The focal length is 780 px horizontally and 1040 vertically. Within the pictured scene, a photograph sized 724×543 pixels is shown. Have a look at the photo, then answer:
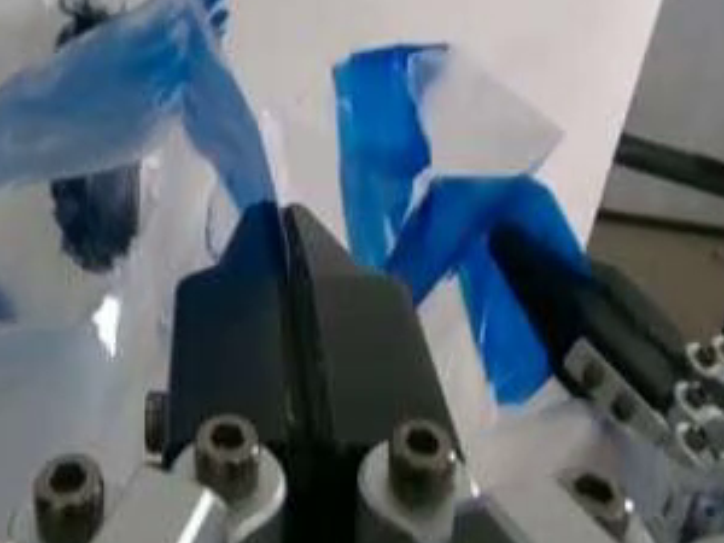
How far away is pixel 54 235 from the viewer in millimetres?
387

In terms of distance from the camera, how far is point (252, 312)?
0.377 feet

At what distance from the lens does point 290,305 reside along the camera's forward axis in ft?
0.389

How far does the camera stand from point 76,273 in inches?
15.56

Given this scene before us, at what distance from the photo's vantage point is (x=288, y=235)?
13.4 cm

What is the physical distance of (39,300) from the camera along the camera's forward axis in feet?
1.283

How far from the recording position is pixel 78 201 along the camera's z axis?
38.1 centimetres
